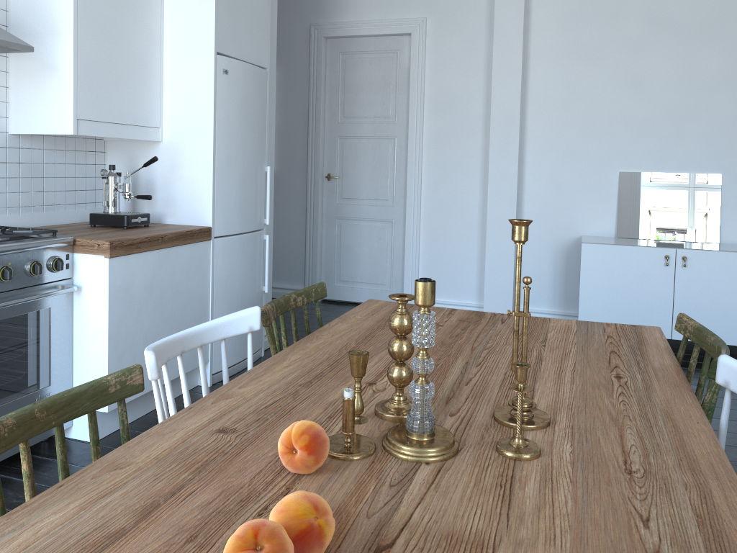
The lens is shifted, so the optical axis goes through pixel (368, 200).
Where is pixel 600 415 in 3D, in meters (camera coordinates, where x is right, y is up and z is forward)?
(0.49, -0.45, 1.32)

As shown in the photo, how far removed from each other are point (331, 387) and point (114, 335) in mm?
1642

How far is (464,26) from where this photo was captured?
5.18m

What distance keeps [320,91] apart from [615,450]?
4.72 meters

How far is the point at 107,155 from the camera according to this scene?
11.8ft

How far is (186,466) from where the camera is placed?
3.45 ft

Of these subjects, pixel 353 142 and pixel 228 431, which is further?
pixel 353 142

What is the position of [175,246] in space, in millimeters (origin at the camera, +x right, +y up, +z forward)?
(-948, -225, 3121)

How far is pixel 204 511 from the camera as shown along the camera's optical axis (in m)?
0.92

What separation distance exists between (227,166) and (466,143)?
235 cm

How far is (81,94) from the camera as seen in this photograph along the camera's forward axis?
291cm

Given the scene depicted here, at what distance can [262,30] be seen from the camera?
3.85m

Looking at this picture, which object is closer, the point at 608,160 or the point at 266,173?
the point at 266,173

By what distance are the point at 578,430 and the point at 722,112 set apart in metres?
4.15

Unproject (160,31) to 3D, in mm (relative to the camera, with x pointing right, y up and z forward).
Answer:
(-1126, 916, 3426)

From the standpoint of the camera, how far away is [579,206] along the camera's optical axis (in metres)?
4.95

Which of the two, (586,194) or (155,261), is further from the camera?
(586,194)

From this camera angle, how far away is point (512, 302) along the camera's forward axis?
496cm

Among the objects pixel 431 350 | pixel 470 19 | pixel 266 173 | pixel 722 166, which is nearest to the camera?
pixel 431 350

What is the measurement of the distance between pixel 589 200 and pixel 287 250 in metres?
2.64

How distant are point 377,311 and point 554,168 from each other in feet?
10.5

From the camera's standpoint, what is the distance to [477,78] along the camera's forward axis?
516 centimetres

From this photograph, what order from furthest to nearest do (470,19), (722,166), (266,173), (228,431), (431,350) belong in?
(470,19)
(722,166)
(266,173)
(431,350)
(228,431)
